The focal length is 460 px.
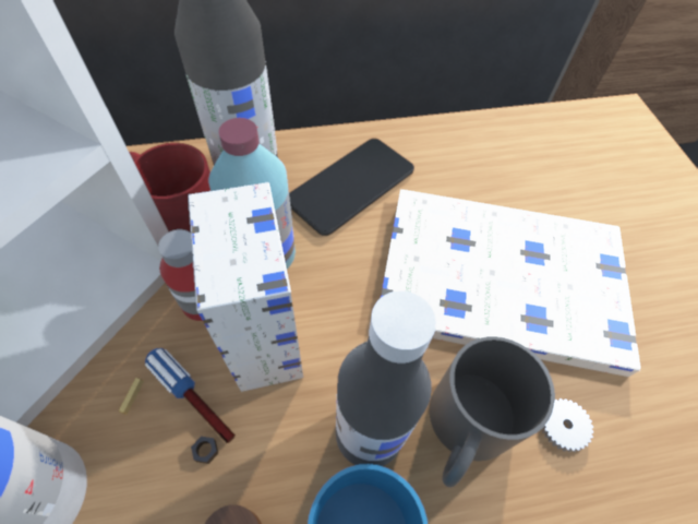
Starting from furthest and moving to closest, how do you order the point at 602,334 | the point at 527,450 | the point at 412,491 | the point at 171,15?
the point at 171,15 → the point at 602,334 → the point at 527,450 → the point at 412,491

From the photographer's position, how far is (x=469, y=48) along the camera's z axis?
0.783 metres

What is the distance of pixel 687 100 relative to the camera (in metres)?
1.347

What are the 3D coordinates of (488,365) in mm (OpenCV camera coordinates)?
(124, 92, 410)

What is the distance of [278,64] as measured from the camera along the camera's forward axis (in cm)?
74.2

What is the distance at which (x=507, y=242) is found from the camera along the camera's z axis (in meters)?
0.502

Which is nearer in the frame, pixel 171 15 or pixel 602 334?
pixel 602 334

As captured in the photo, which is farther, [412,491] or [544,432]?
[544,432]

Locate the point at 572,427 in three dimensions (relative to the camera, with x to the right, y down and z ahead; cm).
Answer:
(19.9, 14.7, 41.1)

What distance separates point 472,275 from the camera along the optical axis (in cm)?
47.8

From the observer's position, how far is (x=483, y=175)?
581mm

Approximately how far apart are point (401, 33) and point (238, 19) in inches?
16.68

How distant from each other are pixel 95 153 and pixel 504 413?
399 mm

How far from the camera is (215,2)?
1.220ft

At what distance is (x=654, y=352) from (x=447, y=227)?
239 mm

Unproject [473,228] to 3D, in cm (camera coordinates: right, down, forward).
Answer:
(13.9, -3.7, 51.1)

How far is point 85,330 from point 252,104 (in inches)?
10.52

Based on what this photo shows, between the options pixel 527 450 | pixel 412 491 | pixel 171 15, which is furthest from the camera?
pixel 171 15

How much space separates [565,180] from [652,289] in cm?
16.6

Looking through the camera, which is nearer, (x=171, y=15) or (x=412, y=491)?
(x=412, y=491)

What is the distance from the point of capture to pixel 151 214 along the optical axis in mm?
416

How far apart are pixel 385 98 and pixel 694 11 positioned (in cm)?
84.8

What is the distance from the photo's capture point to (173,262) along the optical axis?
38.5 cm
